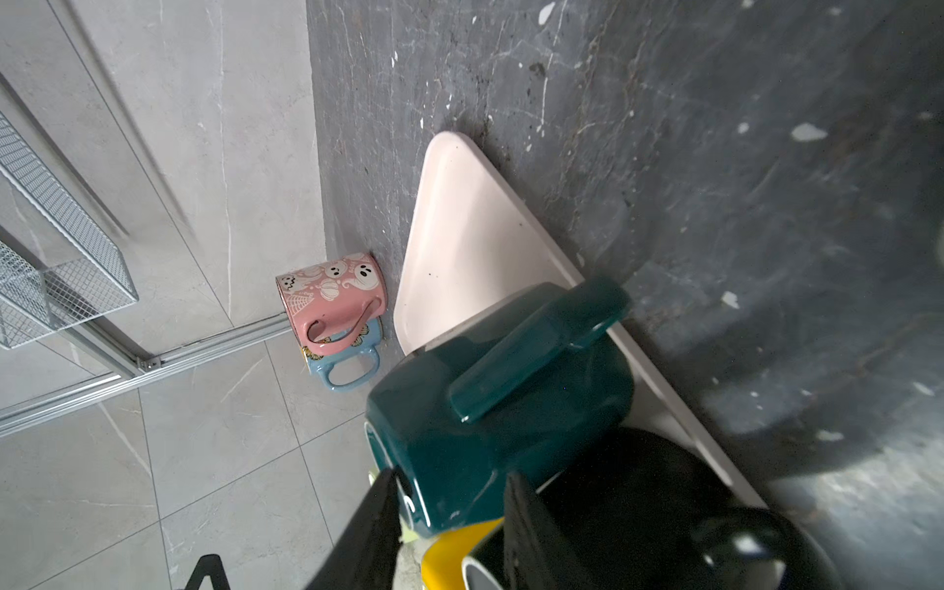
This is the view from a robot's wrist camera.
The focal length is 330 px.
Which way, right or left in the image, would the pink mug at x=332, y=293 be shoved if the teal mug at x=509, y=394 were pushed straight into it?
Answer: left
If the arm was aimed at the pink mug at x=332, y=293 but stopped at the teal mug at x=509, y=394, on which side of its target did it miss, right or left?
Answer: right
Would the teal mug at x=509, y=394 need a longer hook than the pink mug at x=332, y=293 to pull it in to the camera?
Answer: no
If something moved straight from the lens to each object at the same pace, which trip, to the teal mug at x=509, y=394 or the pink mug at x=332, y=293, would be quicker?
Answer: the teal mug
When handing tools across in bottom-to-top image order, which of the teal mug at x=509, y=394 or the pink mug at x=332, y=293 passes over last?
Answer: the pink mug
